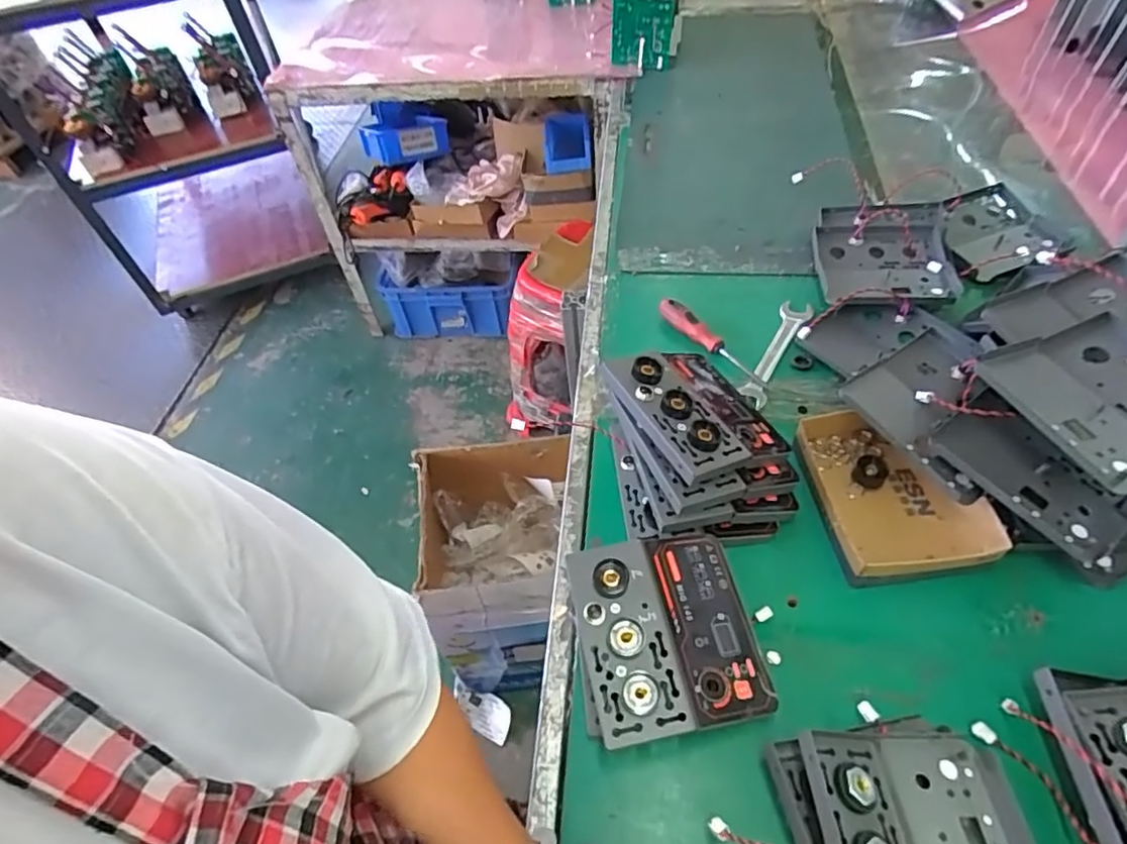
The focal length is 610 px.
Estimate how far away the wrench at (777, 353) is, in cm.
74.9
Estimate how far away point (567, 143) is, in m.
1.423
